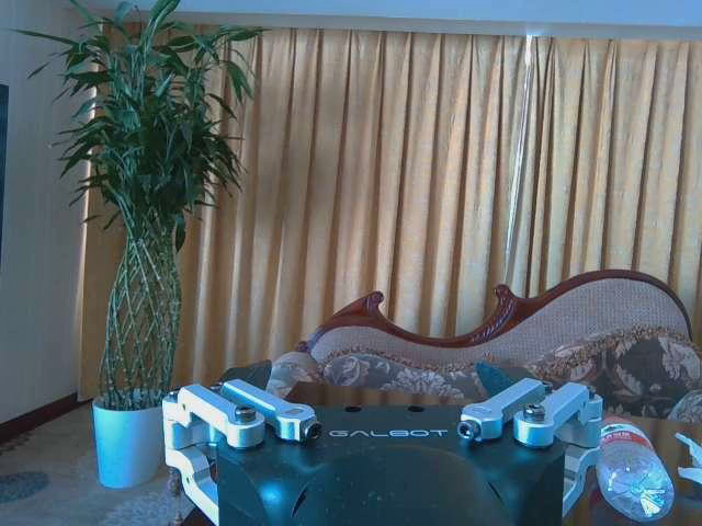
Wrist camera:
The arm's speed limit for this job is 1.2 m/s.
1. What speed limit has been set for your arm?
My arm's speed limit is 1.2 m/s.
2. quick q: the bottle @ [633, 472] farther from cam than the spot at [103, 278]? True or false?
false
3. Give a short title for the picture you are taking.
Robot gripper in a curtained living room
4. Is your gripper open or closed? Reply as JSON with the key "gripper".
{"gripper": "open"}
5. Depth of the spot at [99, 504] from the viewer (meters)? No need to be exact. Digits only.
1.7
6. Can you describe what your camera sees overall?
I see a room with long golden curtains hanging behind a sofa that has a carved wooden frame and floral cushions. A tall plant with woven stems stands in a white pot on the left. My gripper is in the foreground, with a clear plastic bottle lying beside it on the right.
